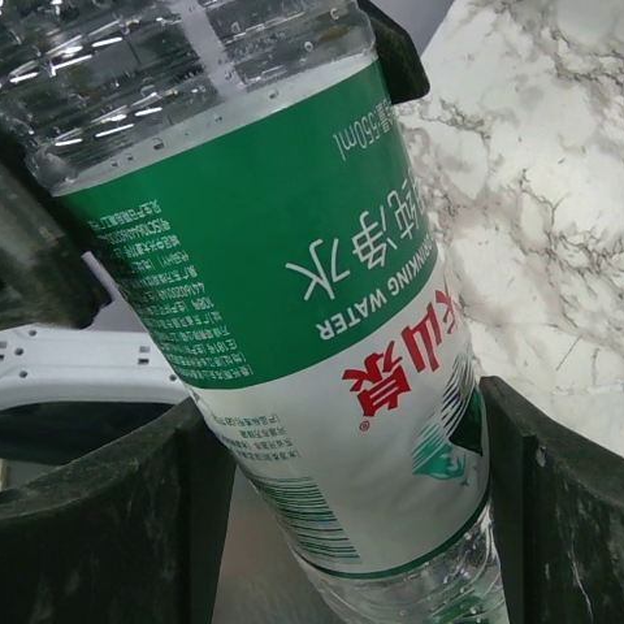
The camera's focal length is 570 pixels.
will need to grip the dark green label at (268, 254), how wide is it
About 5.0cm, judging by the image.
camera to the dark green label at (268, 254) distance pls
Looks like 8.2cm.
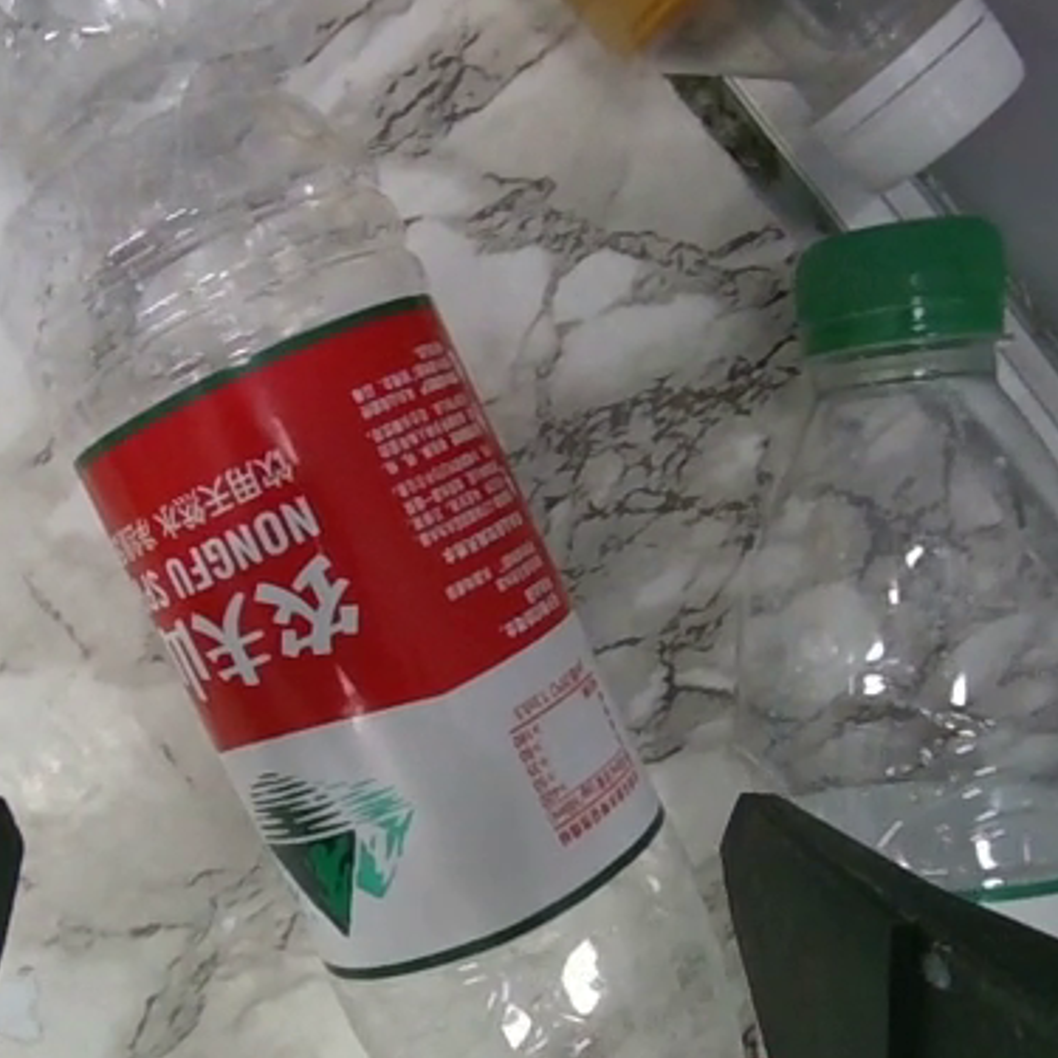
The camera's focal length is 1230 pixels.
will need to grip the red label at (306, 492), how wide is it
About 5.8cm, judging by the image.
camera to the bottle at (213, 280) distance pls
Looks like 18.6cm.
